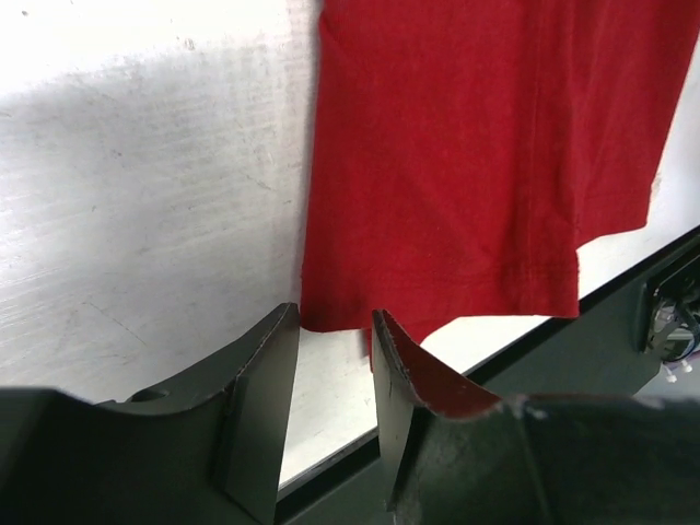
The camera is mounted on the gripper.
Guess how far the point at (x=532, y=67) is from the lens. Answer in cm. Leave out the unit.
19.0
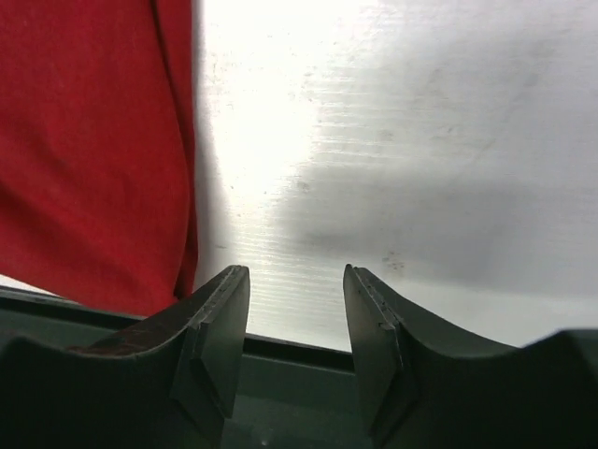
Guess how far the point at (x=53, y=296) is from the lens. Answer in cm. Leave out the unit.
24.6
